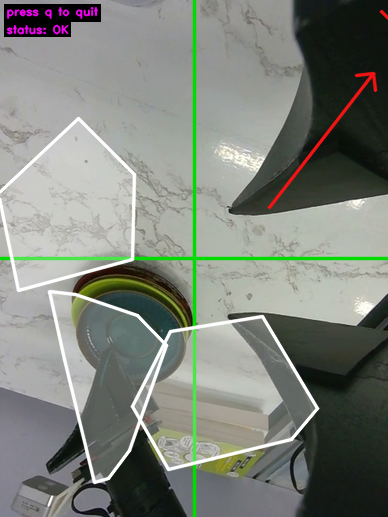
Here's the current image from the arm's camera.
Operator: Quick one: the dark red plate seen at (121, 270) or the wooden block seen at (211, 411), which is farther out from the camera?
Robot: I'd go with the wooden block.
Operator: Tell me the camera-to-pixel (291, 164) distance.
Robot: It's about 7.9 cm away.
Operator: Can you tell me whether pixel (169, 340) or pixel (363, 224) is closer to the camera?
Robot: Pixel (363, 224) is closest.
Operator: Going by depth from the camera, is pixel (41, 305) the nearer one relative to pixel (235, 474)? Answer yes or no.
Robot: Yes.
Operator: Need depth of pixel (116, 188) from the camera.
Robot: 32.7 cm.
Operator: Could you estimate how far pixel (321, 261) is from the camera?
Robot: I'd say 34.4 cm.
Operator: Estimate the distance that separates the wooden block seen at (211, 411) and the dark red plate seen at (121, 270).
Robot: Approximately 28.2 cm.
